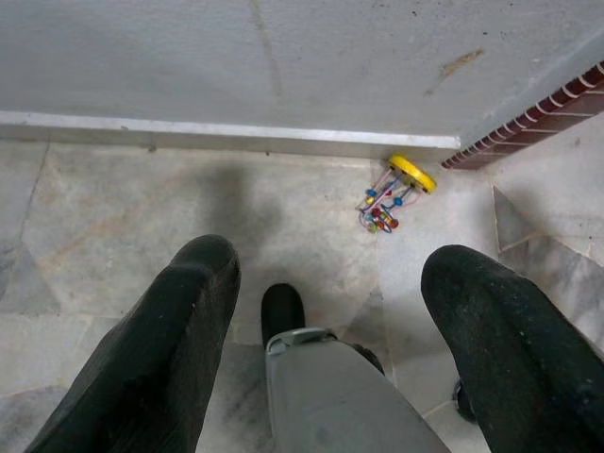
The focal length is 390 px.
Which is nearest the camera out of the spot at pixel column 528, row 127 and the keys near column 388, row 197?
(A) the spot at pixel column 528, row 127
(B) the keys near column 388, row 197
(A) the spot at pixel column 528, row 127
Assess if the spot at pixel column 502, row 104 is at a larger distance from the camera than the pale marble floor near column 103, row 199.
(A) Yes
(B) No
(B) No
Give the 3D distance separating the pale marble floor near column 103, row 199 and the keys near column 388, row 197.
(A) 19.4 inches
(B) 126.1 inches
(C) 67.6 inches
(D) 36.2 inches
(A) 19.4 inches
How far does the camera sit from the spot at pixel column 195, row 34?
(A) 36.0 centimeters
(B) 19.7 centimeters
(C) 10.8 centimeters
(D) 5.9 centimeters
(A) 36.0 centimeters
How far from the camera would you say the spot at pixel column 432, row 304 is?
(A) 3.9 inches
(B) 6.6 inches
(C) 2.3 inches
(A) 3.9 inches
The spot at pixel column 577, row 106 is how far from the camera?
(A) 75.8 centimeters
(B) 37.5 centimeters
(B) 37.5 centimeters
